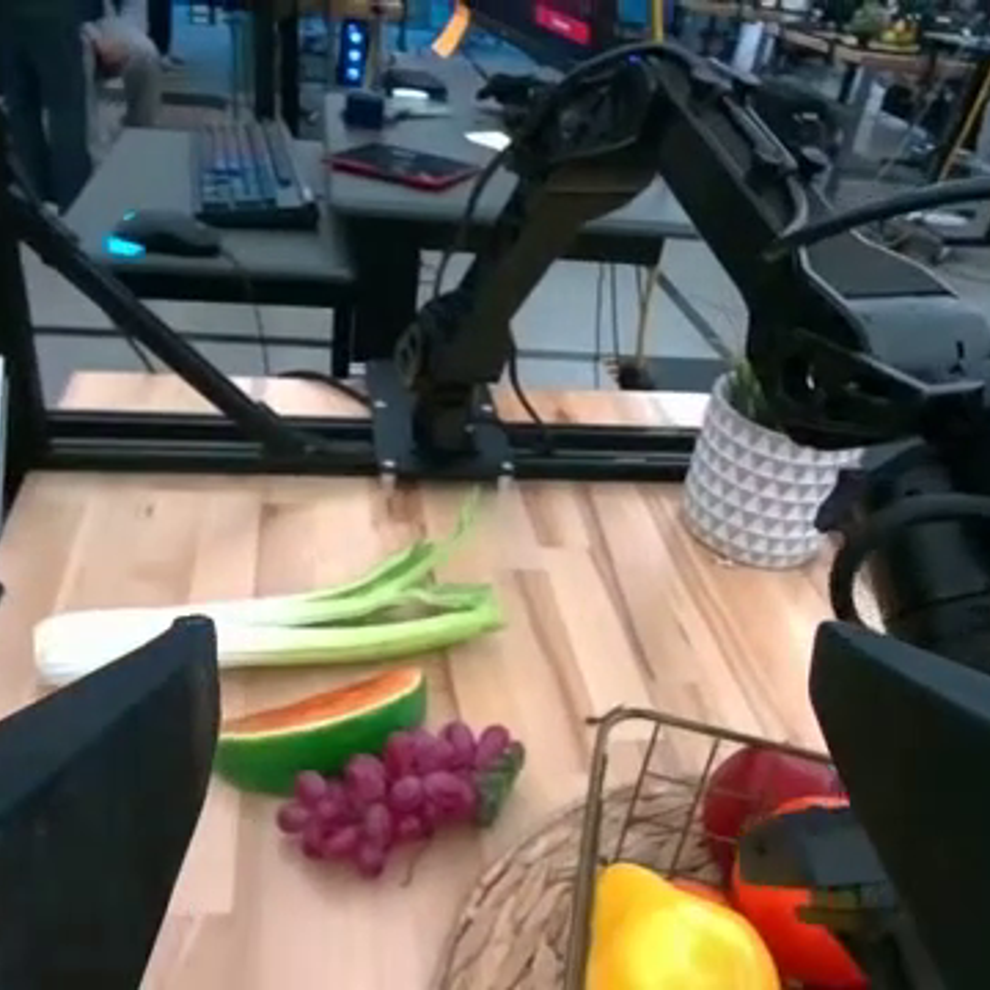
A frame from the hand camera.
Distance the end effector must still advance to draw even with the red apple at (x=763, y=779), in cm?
28.8
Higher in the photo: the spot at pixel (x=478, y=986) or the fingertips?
the fingertips
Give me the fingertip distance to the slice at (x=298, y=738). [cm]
42.2
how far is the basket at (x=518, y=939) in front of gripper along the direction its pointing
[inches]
9.8
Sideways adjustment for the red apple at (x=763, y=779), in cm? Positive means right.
15.4
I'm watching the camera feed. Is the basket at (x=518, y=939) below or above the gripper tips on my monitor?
below
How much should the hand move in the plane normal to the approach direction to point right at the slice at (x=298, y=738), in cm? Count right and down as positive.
-9.5, 24.7
